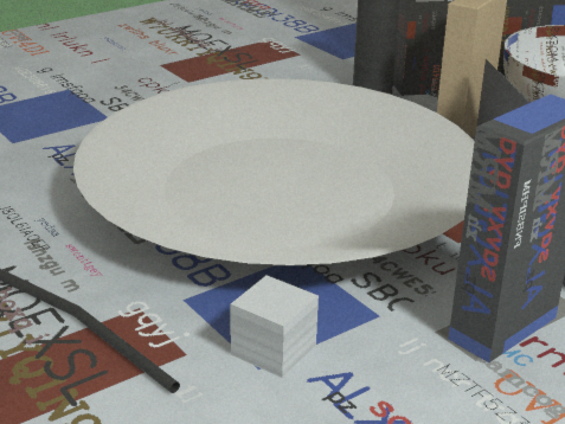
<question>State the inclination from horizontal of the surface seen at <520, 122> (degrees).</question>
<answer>0 deg</answer>
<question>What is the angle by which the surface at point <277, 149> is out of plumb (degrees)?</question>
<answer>90 deg</answer>
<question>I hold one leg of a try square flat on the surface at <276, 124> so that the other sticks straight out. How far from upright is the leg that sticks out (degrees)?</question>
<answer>21 deg</answer>
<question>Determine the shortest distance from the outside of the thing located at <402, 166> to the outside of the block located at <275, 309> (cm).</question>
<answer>1.1cm</answer>
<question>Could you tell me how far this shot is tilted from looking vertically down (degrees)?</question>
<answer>60 deg</answer>
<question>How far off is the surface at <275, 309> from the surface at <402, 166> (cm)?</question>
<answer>16.8cm</answer>
